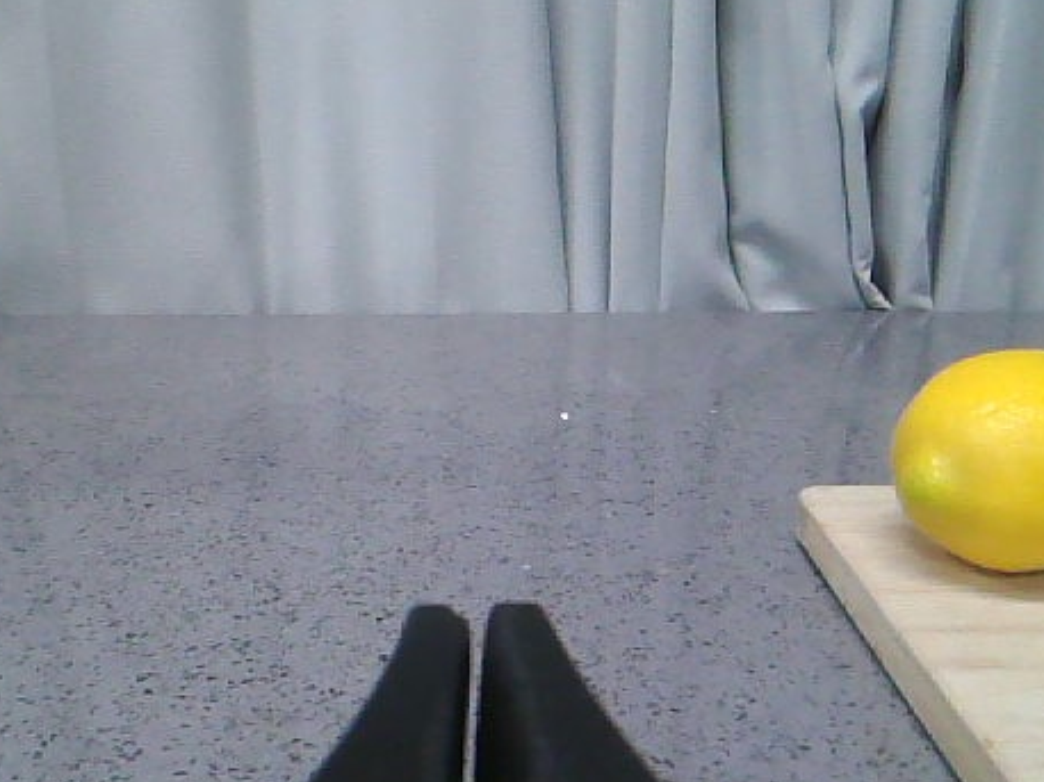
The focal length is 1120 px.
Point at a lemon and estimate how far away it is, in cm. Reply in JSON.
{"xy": [1026, 459], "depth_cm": 31.0}
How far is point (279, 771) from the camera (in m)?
0.281
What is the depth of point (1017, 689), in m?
0.281
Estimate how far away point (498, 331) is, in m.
0.681
